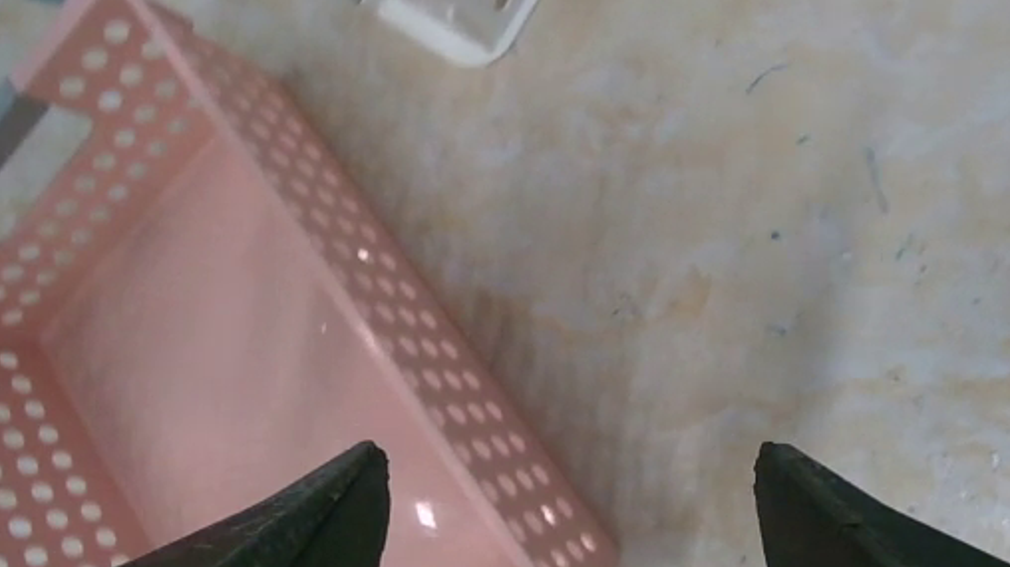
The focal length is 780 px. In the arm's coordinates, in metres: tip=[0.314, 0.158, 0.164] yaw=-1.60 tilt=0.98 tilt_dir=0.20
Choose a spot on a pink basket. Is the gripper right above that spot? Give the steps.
Pink basket: at (201, 317)
Where the gripper would land: (709, 433)
Error right in the picture ~ -0.238 m
Error up in the picture ~ 0.050 m
Picture right, in the arm's axes = (cos(yaw), sin(yaw)) = (cos(-1.60), sin(-1.60)) = (-0.029, -1.000)
Picture up, in the arm's axes = (-sin(yaw), cos(yaw)) = (1.000, -0.029)
Move = error right * picture right + error up * picture up = -0.238 * (-0.029, -1.000) + 0.050 * (1.000, -0.029) = (0.057, 0.237) m
New position = tip + move = (0.314, 0.158) + (0.057, 0.237) = (0.371, 0.395) m
Distance to move = sqrt(0.057**2 + 0.237**2) = 0.244 m
Lined up (within 0.02 m)? 0.244 >= 0.02, so no
